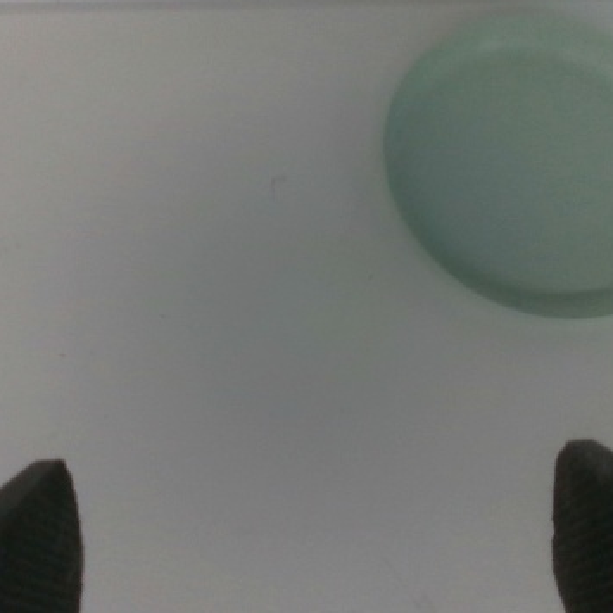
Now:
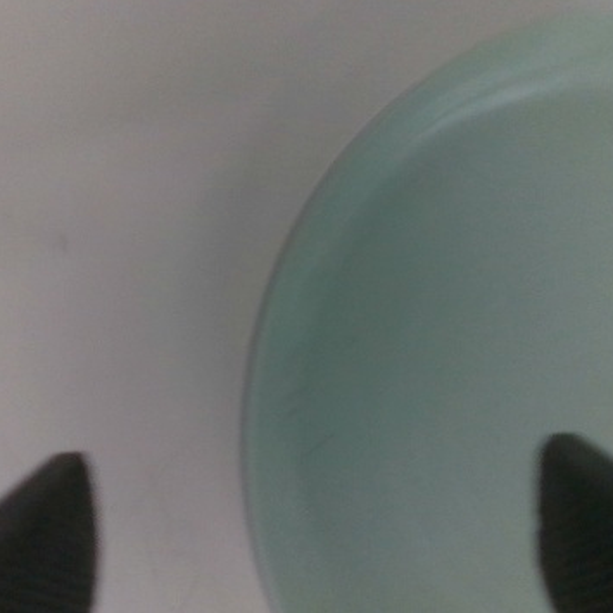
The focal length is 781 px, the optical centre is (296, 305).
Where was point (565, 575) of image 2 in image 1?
on the gripper
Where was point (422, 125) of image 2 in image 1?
out of view
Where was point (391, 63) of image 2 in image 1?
out of view
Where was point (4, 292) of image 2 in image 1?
[535, 480]
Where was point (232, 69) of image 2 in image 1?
out of view
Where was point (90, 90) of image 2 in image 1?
[578, 400]
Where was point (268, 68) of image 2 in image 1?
out of view
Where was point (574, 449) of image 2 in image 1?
on the gripper
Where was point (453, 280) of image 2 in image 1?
out of view
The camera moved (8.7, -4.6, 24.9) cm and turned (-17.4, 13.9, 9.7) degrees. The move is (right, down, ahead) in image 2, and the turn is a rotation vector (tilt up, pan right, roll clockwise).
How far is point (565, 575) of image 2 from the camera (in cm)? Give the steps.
Same point in image 1: it moves with the camera, so can't triangulate
Depth ~ 10.9 cm
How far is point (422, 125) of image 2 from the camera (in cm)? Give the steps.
Same point in image 1: out of view, so can't triangulate
Depth ~ 19.6 cm
